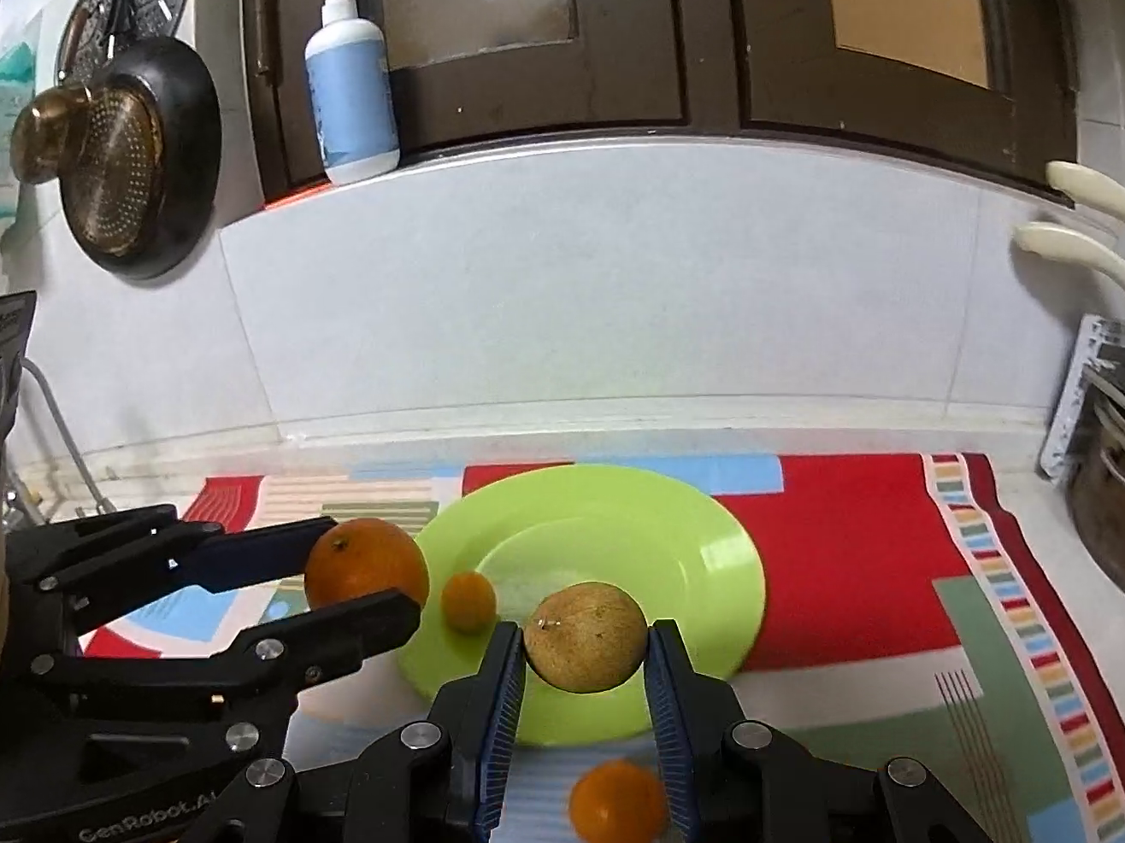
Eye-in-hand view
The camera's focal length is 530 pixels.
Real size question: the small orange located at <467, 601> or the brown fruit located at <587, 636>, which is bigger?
The small orange.
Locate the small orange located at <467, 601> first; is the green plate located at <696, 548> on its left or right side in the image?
Right.
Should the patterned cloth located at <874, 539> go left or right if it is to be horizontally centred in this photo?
Left.
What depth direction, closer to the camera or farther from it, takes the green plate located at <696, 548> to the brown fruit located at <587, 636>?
Closer.
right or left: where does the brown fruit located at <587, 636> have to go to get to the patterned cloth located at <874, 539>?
Right.
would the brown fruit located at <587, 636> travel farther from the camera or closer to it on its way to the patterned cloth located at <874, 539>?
Farther.
